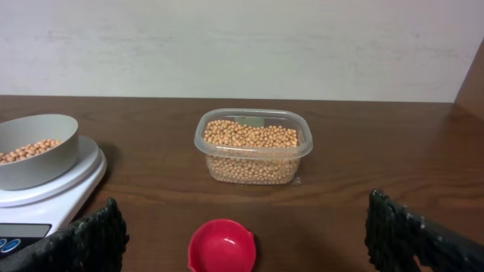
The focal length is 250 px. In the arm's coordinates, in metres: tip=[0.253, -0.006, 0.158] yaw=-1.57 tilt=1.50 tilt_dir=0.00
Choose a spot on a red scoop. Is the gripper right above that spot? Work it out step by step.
Red scoop: pixel (221, 245)
Where the gripper would land: below the picture
Gap right in the picture ≈ -0.017 m
Gap up in the picture ≈ 0.101 m
Picture right, in the arm's axes = (cos(yaw), sin(yaw)) = (cos(-1.57), sin(-1.57)) = (0.001, -1.000)
Picture up, in the arm's axes = (-sin(yaw), cos(yaw)) = (1.000, 0.001)
Move = gap right * picture right + gap up * picture up = -0.017 * (0.001, -1.000) + 0.101 * (1.000, 0.001) = (0.101, 0.017) m
New position = tip + move = (0.253, -0.006) + (0.101, 0.017) = (0.354, 0.011) m
Distance to move = sqrt(0.101^2 + 0.017^2) = 0.102 m
Lined up (within 0.02 m)? 0.102 >= 0.02, so no
